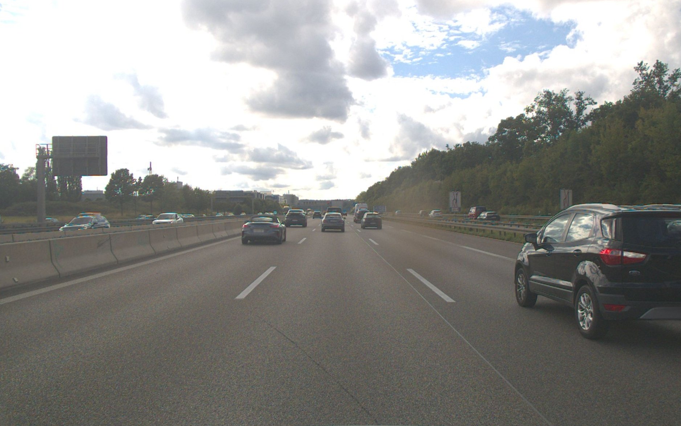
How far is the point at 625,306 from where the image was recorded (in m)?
6.52

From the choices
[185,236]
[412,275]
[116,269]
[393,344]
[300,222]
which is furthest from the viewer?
[300,222]

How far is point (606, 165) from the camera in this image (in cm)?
5671

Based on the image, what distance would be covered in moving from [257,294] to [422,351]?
5.03 metres

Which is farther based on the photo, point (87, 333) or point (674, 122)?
point (674, 122)

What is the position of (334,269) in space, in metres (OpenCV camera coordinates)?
(-0.16, 1.44, 15.65)

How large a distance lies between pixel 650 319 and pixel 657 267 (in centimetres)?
51

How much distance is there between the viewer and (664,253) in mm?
5862

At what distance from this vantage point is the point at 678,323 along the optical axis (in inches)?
226

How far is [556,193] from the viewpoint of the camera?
2703 inches

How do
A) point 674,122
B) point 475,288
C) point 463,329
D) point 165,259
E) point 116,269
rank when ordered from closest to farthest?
point 463,329 → point 475,288 → point 116,269 → point 165,259 → point 674,122

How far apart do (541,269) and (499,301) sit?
4.73 ft

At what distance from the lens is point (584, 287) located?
300 inches

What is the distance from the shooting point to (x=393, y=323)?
8.25m

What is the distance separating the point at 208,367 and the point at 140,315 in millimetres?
3150

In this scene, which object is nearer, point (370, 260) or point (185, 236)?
point (370, 260)

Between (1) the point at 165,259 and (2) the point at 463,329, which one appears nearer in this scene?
(2) the point at 463,329

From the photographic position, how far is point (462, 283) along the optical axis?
1281 cm

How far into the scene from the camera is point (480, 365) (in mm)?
5916

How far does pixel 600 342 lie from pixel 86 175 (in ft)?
180

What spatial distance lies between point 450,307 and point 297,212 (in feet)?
149

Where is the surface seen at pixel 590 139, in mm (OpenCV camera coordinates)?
(29363, -8255, 68402)

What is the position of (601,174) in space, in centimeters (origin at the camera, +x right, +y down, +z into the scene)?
(2670, -380, 5968)
